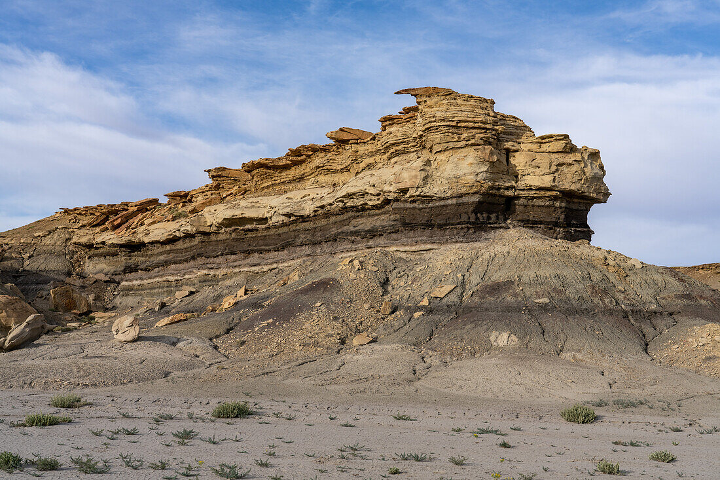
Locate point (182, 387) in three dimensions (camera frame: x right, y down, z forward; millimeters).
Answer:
(-4410, 3685, 13523)

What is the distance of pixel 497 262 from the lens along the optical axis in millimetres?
18609

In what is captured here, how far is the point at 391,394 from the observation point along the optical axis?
13.0m

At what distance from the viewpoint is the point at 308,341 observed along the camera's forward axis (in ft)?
55.8

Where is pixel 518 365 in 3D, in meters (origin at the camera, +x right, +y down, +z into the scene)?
(4.13, 3.28, 14.17)

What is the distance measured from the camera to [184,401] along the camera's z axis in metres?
11.9

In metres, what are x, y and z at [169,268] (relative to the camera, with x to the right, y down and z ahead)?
(-11.05, 1.67, 31.45)

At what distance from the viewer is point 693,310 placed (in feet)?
56.0

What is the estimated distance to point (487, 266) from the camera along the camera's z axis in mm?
18562

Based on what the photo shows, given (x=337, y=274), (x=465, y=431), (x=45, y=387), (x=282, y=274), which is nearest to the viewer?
(x=465, y=431)

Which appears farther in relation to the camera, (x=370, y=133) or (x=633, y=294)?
(x=370, y=133)

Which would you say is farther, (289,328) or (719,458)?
(289,328)

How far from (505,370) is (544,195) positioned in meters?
9.54

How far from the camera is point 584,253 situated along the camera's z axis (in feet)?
63.1

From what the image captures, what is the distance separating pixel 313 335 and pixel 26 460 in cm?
1114

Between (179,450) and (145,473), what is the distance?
4.03ft

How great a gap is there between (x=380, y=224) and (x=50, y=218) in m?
30.1

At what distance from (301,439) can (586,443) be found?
457 cm

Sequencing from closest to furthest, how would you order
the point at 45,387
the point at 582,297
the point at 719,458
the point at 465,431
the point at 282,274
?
the point at 719,458, the point at 465,431, the point at 45,387, the point at 582,297, the point at 282,274

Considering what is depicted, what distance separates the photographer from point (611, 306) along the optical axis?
16.8m

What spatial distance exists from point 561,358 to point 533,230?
23.9 ft

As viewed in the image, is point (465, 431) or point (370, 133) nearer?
point (465, 431)

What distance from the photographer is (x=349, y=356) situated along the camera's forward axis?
15820 mm
